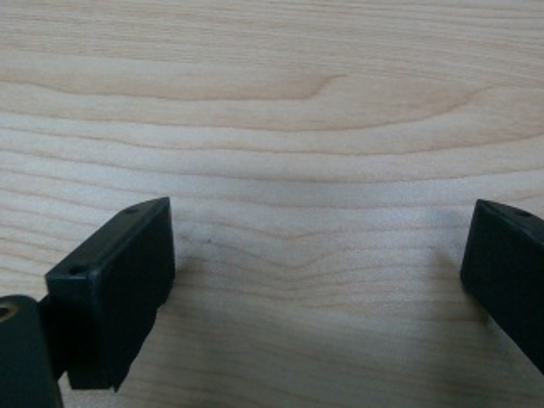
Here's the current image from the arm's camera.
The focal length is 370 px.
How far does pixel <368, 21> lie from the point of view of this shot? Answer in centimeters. The camera is 15.1 centimeters from pixel <368, 21>.
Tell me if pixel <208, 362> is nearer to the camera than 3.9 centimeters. nope
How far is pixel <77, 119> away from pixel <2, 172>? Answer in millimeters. Somewhere around 29 millimeters.
